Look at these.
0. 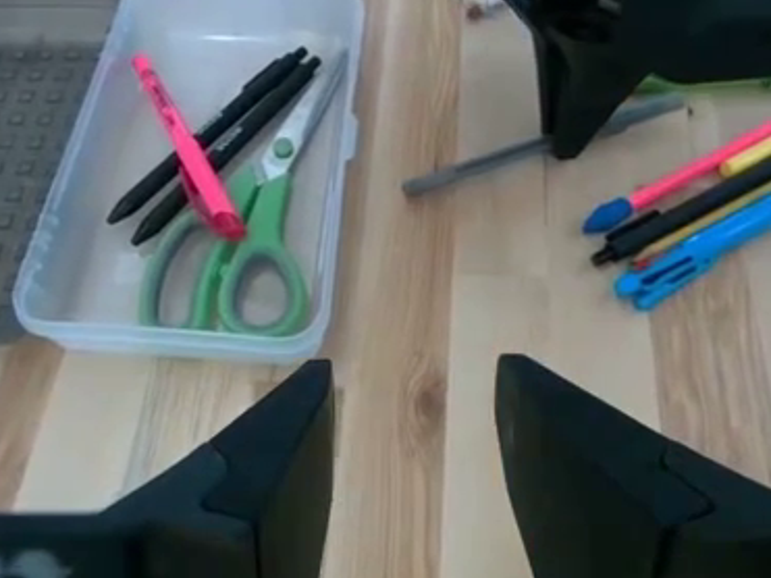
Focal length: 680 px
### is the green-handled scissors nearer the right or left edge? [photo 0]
left

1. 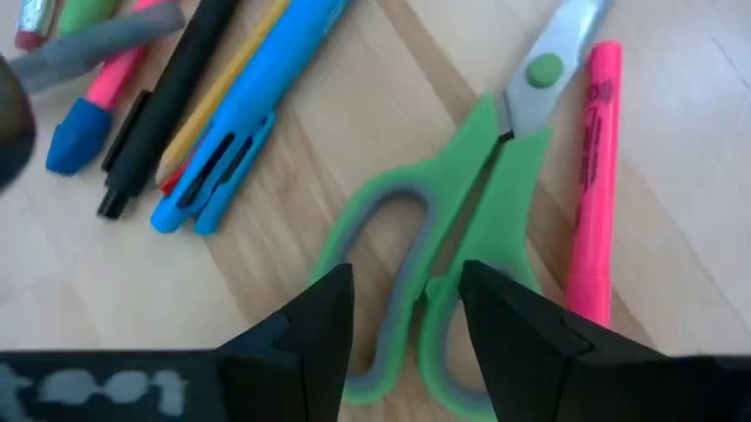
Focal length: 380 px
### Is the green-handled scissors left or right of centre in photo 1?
right

